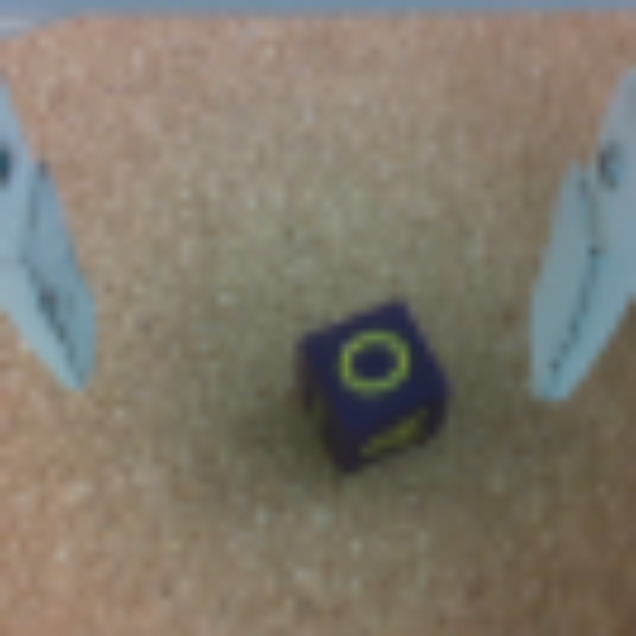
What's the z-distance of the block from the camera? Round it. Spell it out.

twenty-nine centimetres

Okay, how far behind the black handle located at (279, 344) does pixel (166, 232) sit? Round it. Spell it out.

not in view

